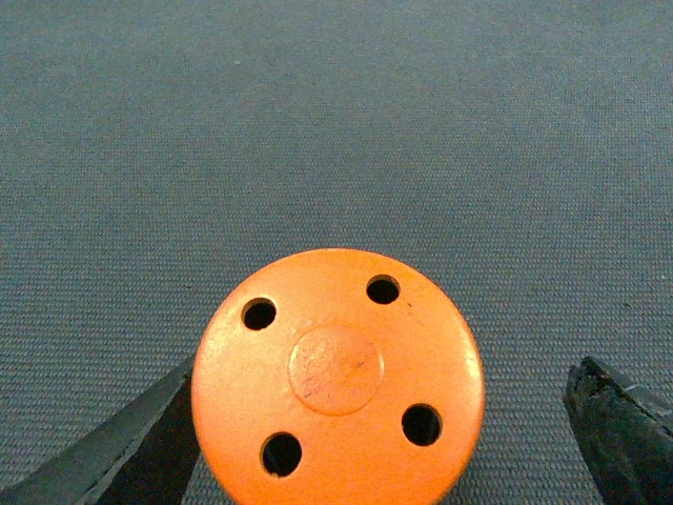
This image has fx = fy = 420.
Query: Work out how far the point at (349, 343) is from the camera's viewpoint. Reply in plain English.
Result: The depth of the point at (349, 343) is 0.072 meters.
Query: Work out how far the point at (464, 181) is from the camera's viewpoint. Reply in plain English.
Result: The depth of the point at (464, 181) is 0.192 meters.
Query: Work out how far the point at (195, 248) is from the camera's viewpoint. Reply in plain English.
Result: The depth of the point at (195, 248) is 0.174 meters.
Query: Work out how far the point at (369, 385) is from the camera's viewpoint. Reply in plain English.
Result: The depth of the point at (369, 385) is 0.069 meters.
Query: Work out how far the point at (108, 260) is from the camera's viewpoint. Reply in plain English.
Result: The depth of the point at (108, 260) is 0.172 meters.
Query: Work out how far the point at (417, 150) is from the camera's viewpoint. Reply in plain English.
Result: The depth of the point at (417, 150) is 0.205 meters.
